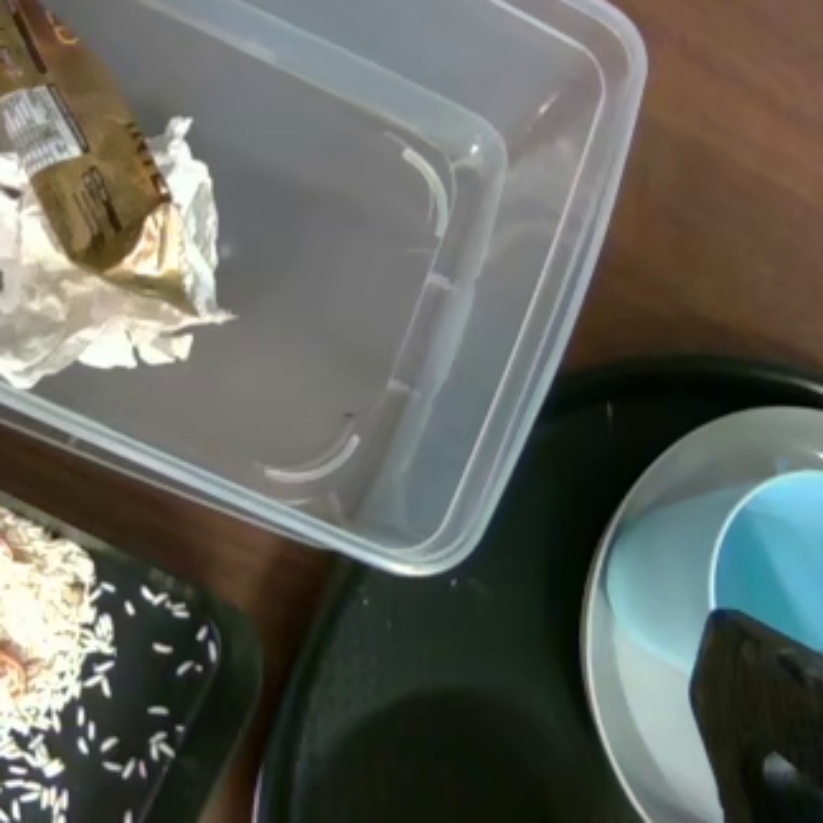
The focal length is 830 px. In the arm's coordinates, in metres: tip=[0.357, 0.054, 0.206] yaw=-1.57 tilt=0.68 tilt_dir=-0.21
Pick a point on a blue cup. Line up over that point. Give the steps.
Blue cup: pixel (821, 582)
Where the gripper would land: (199, 578)
Gap right in the picture ≈ 0.209 m
Gap up in the picture ≈ 0.002 m
Picture right, in the arm's axes = (cos(yaw), sin(yaw)) = (cos(-1.57), sin(-1.57)) = (0.001, -1.000)
Picture up, in the arm's axes = (-sin(yaw), cos(yaw)) = (1.000, 0.001)
Move = gap right × picture right + gap up × picture up = 0.209 × (0.001, -1.000) + 0.002 × (1.000, 0.001) = (0.002, -0.209) m
New position = tip + move = (0.357, 0.054) + (0.002, -0.209) = (0.359, -0.155) m
Length of the move = √(0.002² + (-0.209)²) = 0.209 m
Lined up before moving (within 0.02 m)? 0.209 ≥ 0.02, so no
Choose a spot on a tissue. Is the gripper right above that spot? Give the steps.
Tissue: pixel (34, 290)
Where the gripper would land: (199, 578)
Gap right in the picture ≈ -0.059 m
Gap up in the picture ≈ 0.092 m
Picture right, in the arm's axes = (cos(yaw), sin(yaw)) = (cos(-1.57), sin(-1.57)) = (0.001, -1.000)
Picture up, in the arm's axes = (-sin(yaw), cos(yaw)) = (1.000, 0.001)
Move = gap right × picture right + gap up × picture up = -0.059 × (0.001, -1.000) + 0.092 × (1.000, 0.001) = (0.092, 0.059) m
New position = tip + move = (0.357, 0.054) + (0.092, 0.059) = (0.449, 0.113) m
Length of the move = √(0.092² + 0.059²) = 0.109 m
Lined up (within 0.02 m)? 0.109 ≥ 0.02, so no
